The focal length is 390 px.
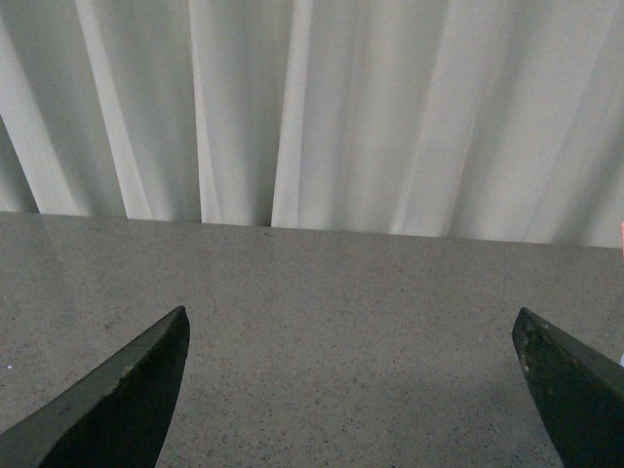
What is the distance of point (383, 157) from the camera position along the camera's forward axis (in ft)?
1.99

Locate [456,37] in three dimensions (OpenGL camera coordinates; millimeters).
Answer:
(182, 254, -485)

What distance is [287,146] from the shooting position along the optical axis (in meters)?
0.58

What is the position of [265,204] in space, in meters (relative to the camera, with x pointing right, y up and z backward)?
(-0.081, 0.062, -0.683)

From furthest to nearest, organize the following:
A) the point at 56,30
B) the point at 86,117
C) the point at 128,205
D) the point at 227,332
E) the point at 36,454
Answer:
the point at 128,205, the point at 86,117, the point at 56,30, the point at 227,332, the point at 36,454

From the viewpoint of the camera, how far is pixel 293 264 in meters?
0.58

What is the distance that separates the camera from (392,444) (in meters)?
0.34

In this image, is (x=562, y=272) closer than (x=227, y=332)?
No

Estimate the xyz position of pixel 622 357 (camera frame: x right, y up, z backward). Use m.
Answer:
(0.345, -0.131, -0.429)

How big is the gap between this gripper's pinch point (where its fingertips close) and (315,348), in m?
0.35

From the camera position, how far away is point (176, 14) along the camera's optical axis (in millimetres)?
522

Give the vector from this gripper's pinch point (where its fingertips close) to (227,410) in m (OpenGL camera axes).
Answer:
(-0.089, -0.142, -0.267)

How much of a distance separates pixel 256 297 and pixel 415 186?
0.30m

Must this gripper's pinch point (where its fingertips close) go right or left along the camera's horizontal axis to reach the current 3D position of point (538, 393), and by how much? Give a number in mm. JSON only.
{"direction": "right", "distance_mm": 44}

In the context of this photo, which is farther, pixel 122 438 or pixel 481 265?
pixel 481 265

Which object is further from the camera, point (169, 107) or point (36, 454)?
point (169, 107)

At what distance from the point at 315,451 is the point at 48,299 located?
1.310 ft

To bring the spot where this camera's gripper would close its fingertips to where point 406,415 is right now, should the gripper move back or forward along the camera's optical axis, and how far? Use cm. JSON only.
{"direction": "forward", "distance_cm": 26.4}

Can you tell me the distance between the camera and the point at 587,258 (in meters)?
0.61

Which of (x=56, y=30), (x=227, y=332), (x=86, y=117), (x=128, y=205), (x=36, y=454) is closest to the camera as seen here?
(x=36, y=454)

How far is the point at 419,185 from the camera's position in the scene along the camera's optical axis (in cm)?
60.6

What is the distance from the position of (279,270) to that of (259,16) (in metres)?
0.35

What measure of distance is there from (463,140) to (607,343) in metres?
0.32

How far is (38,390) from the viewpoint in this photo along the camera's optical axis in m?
0.38

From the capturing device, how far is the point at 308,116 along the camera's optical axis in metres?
0.55

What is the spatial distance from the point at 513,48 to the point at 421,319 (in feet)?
1.22

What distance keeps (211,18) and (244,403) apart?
1.484 ft
